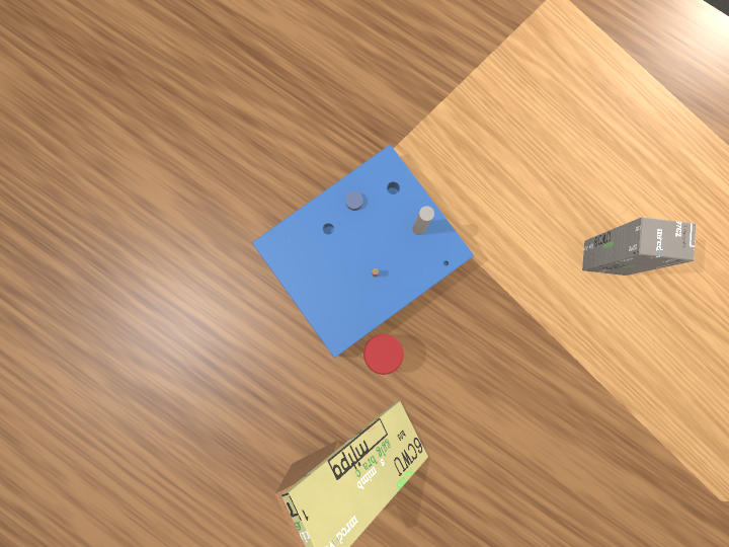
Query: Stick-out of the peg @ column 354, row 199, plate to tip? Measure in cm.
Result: 0.9
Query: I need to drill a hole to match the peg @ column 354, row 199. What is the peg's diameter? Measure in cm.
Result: 1.5
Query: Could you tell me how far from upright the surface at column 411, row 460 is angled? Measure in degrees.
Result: 32
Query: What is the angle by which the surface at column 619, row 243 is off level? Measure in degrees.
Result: 90
